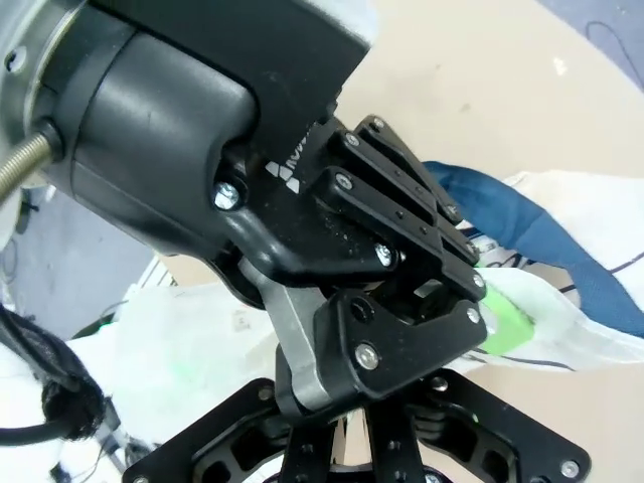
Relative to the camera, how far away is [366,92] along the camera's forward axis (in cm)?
41.5

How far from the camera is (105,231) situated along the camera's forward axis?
1895 mm

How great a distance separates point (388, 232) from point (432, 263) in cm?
1.8

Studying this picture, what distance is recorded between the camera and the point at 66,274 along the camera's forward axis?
6.632 feet

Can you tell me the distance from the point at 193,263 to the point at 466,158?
1.229ft

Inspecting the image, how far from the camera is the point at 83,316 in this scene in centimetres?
196.4

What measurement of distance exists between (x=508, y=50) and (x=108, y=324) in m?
0.806

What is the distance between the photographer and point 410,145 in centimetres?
39.9

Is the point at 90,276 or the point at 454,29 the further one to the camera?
the point at 90,276

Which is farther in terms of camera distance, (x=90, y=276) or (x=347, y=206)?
(x=90, y=276)

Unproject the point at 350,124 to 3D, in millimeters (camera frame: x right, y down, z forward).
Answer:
(33, -149, 419)

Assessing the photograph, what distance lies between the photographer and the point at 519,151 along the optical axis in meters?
0.361

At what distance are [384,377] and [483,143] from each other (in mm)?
374

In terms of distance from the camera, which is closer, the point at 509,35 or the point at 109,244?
the point at 509,35

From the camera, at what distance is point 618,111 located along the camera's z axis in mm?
318

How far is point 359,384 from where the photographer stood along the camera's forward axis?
6.9cm

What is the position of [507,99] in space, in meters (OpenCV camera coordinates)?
(0.217, -0.175, 0.365)

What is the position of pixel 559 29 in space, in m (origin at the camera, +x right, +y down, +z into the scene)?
(0.308, -0.284, 0.338)

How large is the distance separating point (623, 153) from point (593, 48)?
0.145 metres

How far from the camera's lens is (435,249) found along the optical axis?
0.107 metres

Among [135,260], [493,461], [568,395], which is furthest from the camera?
[135,260]

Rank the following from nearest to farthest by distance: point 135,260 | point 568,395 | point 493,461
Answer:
1. point 493,461
2. point 568,395
3. point 135,260

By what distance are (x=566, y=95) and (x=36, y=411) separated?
83.6 centimetres
